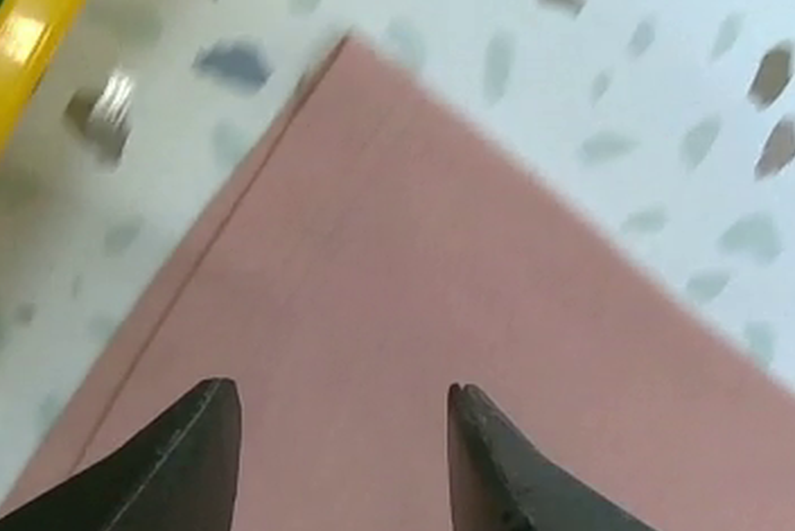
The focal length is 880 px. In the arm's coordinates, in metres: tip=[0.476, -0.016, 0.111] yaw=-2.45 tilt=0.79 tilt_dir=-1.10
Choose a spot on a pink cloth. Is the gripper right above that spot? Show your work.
Pink cloth: pixel (378, 260)
Going straight down, the gripper lands at: (278, 318)
Gap right in the picture ≈ 0.028 m
Gap up in the picture ≈ 0.015 m
Picture right, in the arm's axes = (cos(yaw), sin(yaw)) = (cos(-2.45), sin(-2.45)) = (-0.770, -0.638)
Picture up, in the arm's axes = (-sin(yaw), cos(yaw)) = (0.638, -0.770)
Move = gap right * picture right + gap up * picture up = 0.028 * (-0.770, -0.638) + 0.015 * (0.638, -0.770) = (-0.012, -0.029) m
Goal = tip + move = (0.476, -0.016) + (-0.012, -0.029) = (0.464, -0.045) m
Length of the move = sqrt((-0.012)^2 + (-0.029)^2) = 0.031 m
Lined up (within 0.02 m)? 0.031 >= 0.02, so no
